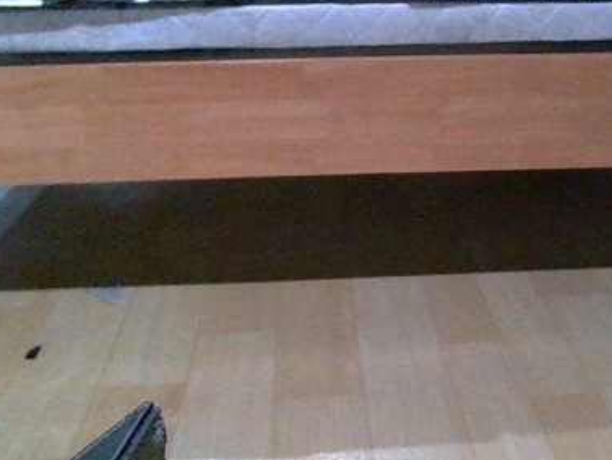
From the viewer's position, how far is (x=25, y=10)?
3.027 ft

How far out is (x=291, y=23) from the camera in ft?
2.99

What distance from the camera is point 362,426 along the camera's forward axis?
2.844 feet

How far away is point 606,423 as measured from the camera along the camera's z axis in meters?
0.84

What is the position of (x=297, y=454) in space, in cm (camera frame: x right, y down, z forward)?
(-1.1, 29.4, 83.3)

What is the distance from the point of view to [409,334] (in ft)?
3.43

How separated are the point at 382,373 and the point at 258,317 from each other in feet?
0.82

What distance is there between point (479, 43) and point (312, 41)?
0.23 m

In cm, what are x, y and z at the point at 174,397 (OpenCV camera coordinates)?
(-19.0, 24.3, 94.3)

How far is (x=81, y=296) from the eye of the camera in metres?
1.19

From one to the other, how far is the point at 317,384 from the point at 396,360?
133mm

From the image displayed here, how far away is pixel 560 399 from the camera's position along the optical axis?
886mm

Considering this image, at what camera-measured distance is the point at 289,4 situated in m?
0.92

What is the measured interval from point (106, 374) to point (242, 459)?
285 millimetres

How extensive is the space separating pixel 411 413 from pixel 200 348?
359mm

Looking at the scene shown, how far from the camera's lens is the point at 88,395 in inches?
37.53

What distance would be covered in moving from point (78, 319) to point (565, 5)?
2.991ft

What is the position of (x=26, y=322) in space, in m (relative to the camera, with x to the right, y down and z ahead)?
(-0.469, 0.159, 1.131)
